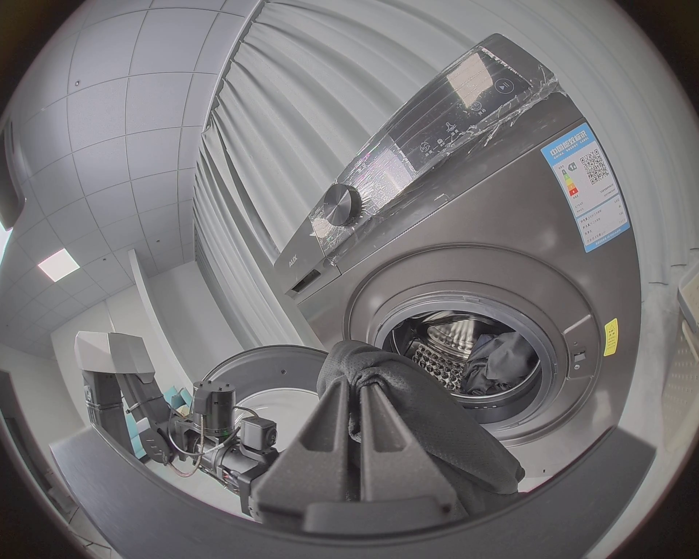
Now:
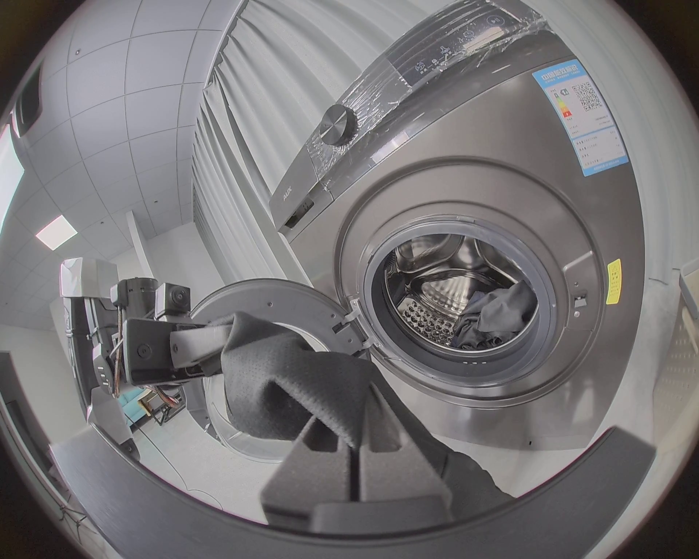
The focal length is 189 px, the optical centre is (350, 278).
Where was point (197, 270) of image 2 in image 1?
[199, 308]
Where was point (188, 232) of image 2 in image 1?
[189, 271]
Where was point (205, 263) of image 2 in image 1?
[208, 303]
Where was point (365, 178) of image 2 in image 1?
[372, 258]
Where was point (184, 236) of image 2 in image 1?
[186, 275]
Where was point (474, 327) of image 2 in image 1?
[482, 373]
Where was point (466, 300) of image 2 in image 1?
[472, 339]
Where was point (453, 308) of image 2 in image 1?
[460, 347]
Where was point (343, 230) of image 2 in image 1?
[352, 301]
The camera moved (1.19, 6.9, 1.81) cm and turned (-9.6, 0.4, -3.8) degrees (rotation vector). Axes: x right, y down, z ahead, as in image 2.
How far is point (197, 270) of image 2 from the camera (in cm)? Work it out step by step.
In image 1: (199, 308)
Lens distortion: too large to triangulate
Depth ≈ 318.5 cm
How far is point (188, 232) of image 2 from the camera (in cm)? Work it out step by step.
In image 1: (189, 271)
Lens distortion: too large to triangulate
Depth ≈ 319.3 cm
